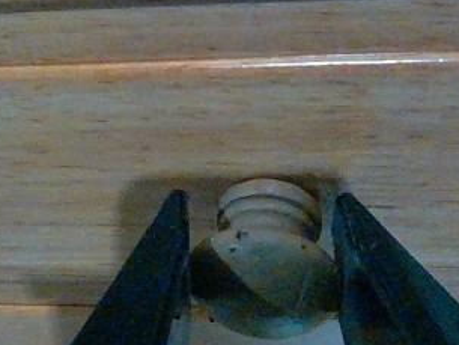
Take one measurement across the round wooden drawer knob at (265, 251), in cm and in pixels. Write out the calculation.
Actual size ≈ 2.4 cm
Opposite edges: (265, 178), (265, 338)
Size in pixels = 338 - 178 = 160 px
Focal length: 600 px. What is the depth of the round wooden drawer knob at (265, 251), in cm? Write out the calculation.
Distance from the camera = focal length × actual size / size in pixels = 600 × 2.4 / 160 = 9.0 cm
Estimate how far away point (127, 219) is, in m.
0.111
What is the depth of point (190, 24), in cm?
8.1
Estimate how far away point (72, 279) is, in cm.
12.7
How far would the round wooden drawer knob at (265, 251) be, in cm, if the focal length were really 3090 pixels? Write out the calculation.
Distance from the camera = focal length × actual size / size in pixels = 3090 × 2.4 / 160 = 46.4 cm
